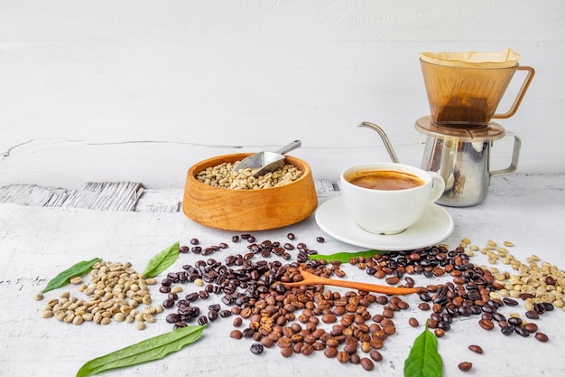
- The stainless steel pitcher at pixel [459, 159] or the white saucer bigger?
- the stainless steel pitcher
- Let's figure out how wide the white coffee cup is.
- around 103 millimeters
- What's the depth to the white saucer?
- around 918 millimeters
